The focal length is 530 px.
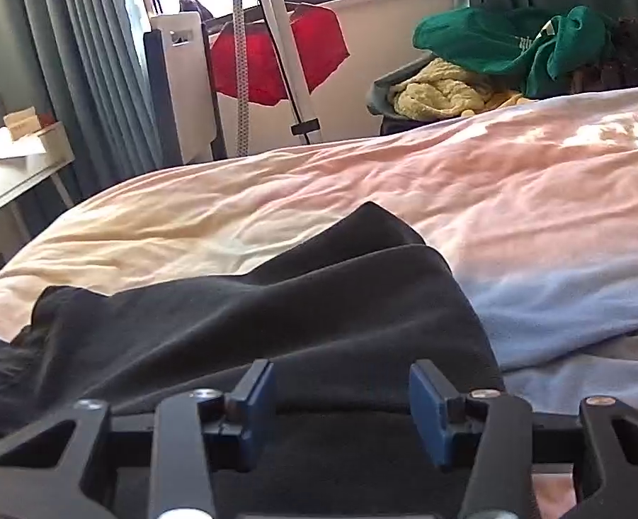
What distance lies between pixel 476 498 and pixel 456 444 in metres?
0.032

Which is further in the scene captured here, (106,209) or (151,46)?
(151,46)

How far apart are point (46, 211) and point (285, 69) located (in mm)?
1341

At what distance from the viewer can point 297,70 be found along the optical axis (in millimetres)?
1198

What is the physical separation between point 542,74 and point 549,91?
49 mm

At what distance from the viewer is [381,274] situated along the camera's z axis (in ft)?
0.911

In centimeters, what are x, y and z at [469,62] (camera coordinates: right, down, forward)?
(43.3, -57.0, 140.6)

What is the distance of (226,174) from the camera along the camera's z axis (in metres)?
0.661

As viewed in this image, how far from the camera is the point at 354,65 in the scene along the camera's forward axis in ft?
5.667

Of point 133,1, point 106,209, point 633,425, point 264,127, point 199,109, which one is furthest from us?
point 133,1

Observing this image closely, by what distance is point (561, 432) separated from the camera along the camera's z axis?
0.084 m

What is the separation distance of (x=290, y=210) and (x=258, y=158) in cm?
16.4

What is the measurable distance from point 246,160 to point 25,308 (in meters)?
0.347

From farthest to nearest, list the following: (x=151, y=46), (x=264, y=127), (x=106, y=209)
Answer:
(x=264, y=127), (x=151, y=46), (x=106, y=209)

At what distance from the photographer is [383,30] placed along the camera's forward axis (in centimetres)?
168.1

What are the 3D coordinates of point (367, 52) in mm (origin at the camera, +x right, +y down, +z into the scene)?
(162, -711, 1715)

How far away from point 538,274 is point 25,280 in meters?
0.546

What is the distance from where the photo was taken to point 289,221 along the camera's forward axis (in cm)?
53.4

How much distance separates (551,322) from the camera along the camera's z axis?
0.289m

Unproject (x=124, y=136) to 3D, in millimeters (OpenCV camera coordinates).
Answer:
(-737, -459, 1858)

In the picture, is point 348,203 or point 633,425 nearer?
point 633,425

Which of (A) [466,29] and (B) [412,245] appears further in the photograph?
(A) [466,29]

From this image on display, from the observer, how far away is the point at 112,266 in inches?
20.92
